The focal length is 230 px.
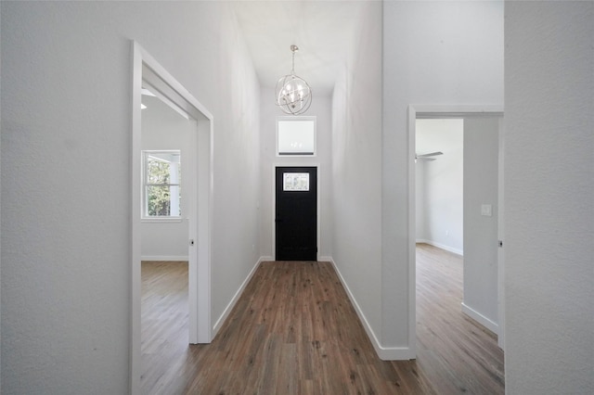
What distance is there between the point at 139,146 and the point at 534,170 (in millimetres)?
1568

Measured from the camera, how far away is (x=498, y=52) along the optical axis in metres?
1.88

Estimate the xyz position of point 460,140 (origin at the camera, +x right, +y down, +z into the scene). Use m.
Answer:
(4.17, -1.45, 5.76)

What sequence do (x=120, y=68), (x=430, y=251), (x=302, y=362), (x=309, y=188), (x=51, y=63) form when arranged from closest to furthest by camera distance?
(x=51, y=63) → (x=120, y=68) → (x=302, y=362) → (x=309, y=188) → (x=430, y=251)

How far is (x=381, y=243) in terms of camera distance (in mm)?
1882

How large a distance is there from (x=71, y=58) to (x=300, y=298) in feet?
9.90

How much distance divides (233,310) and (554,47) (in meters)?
3.08

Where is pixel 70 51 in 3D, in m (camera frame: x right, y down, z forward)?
(-0.81, -0.52, 0.81)

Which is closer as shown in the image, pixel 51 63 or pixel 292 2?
pixel 51 63

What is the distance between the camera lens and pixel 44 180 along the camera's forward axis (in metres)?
0.74

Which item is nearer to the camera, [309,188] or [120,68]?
[120,68]

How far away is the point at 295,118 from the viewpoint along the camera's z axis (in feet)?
16.2

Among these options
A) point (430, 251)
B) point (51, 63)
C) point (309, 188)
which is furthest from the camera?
point (430, 251)

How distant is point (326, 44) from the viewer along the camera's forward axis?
331cm

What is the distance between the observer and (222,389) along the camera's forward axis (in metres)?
1.56

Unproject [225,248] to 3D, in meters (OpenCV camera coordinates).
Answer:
(-0.80, 0.57, 2.52)

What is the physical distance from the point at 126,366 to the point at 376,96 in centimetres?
246

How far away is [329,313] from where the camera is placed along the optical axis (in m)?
2.63

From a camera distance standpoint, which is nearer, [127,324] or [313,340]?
[127,324]

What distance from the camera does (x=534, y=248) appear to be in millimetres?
655

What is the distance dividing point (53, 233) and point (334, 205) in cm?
412

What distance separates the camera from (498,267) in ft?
6.84

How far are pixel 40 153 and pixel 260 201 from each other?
414cm
